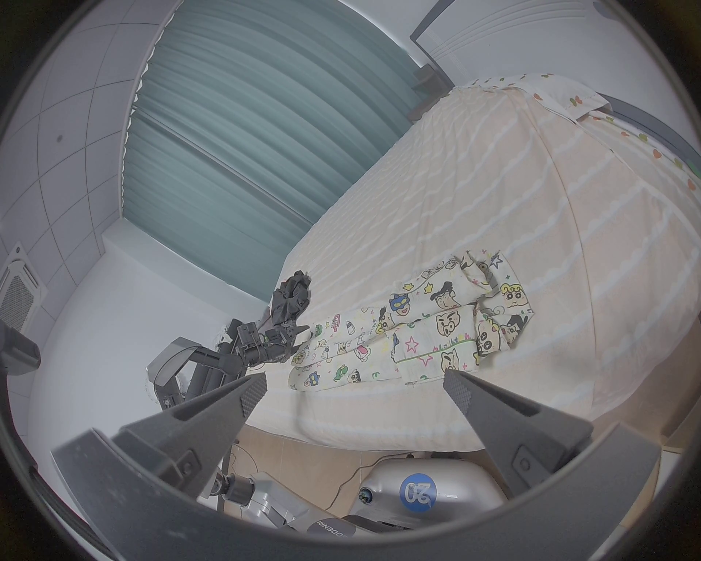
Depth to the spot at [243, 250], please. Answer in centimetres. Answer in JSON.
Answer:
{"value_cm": 216.9}
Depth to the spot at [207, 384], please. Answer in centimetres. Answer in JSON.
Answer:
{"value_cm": 181.3}
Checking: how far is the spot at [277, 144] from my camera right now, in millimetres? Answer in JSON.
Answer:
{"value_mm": 1358}
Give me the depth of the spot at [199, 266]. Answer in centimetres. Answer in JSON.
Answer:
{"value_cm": 233.0}
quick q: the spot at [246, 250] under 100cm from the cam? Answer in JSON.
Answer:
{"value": false}
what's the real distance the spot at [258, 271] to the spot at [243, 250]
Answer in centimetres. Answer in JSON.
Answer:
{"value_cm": 38.3}
